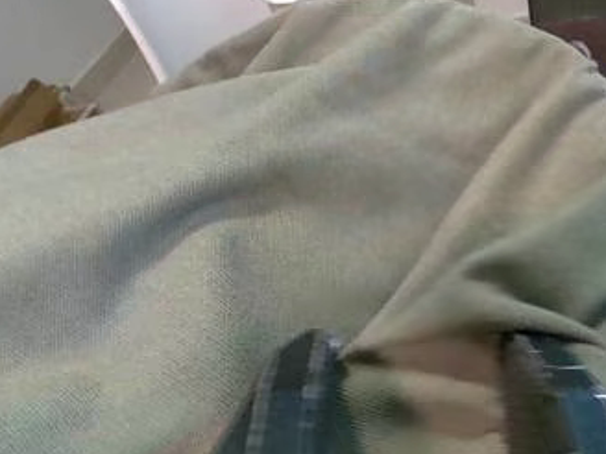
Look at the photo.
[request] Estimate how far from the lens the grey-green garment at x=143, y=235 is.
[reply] The image puts the grey-green garment at x=143, y=235 at a depth of 124 millimetres.
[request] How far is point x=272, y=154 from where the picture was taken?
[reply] Point x=272, y=154 lies at roughly 135 millimetres from the camera.
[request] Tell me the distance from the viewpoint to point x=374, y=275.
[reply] Seen from the camera, point x=374, y=275 lies at a depth of 124 millimetres.
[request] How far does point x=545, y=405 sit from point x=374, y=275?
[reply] Measured point to point, point x=374, y=275 and point x=545, y=405 are 42 millimetres apart.
